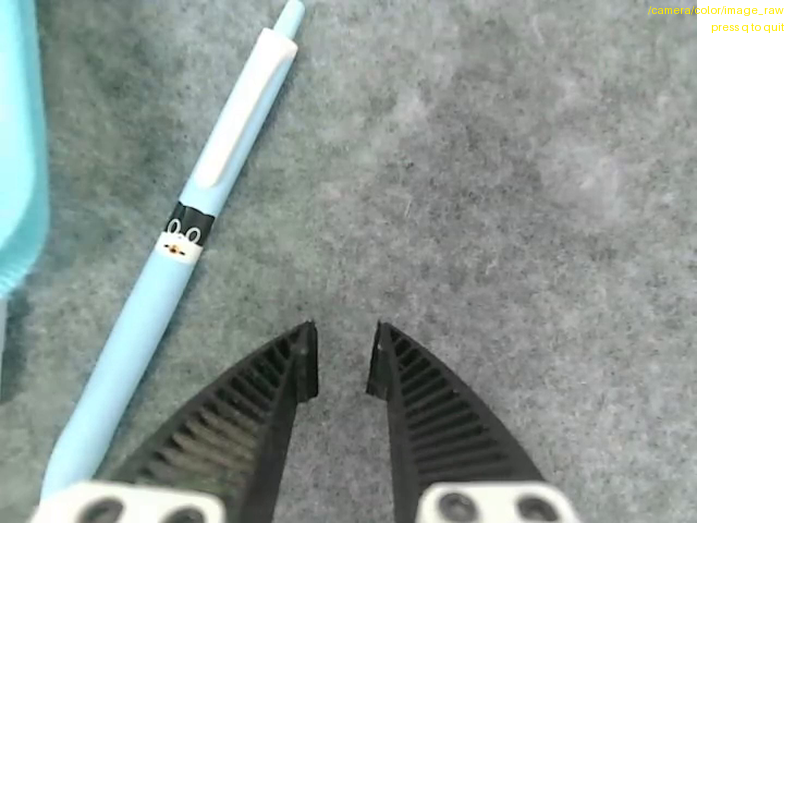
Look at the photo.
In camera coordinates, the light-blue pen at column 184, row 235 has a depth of 12.4 centimeters.
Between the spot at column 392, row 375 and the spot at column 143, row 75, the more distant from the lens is the spot at column 143, row 75.
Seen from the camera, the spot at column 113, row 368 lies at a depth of 12.0 centimeters.
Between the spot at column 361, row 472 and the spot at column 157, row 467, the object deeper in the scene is the spot at column 361, row 472.
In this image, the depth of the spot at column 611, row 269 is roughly 15.0 centimeters.
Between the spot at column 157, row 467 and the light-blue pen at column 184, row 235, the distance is 6.1 centimeters.
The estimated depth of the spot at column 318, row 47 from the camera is 14.1 centimeters.
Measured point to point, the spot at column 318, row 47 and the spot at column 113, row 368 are 10.2 centimeters apart.
